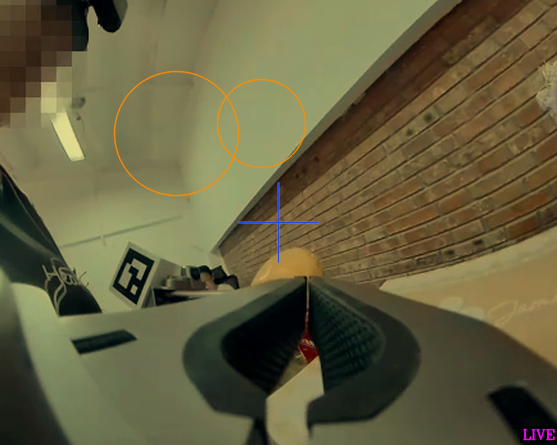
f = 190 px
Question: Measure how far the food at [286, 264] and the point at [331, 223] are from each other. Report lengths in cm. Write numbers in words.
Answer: Eighty-five centimetres

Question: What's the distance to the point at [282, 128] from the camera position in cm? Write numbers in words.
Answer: Eighty-eight centimetres

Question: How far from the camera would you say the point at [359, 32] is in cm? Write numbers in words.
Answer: Forty-two centimetres

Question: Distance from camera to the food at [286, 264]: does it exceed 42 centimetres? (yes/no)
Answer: No

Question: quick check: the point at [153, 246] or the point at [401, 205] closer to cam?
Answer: The point at [401, 205]

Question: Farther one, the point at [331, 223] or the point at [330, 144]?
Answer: The point at [331, 223]

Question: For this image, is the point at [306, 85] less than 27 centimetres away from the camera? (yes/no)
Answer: No

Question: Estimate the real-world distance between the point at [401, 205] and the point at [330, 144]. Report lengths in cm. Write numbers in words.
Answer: Forty-three centimetres

